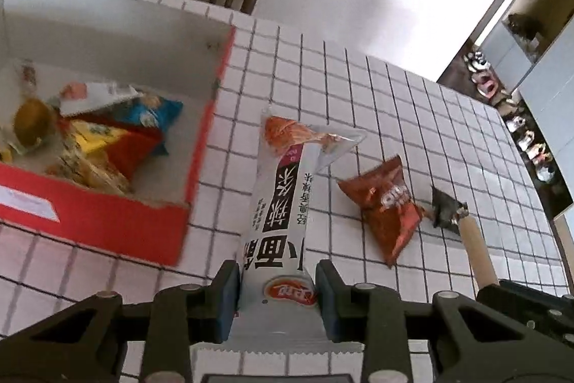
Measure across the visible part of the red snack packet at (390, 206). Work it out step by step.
Real span: about 8.1 cm
Endpoints: (369, 171), (410, 239)
Span in the image = sqrt((410 - 369)^2 + (239 - 171)^2) = 79 px
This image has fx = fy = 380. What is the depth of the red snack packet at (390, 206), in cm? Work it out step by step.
Distance = focal length * real span / span in the image = 380 * 8.1 / 79 = 39.0 cm
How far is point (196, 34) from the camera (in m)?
0.347
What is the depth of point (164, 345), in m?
0.071
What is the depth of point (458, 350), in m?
0.064
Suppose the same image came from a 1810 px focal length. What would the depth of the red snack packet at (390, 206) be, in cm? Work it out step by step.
Distance = focal length * real span / span in the image = 1810 * 8.1 / 79 = 185.6 cm
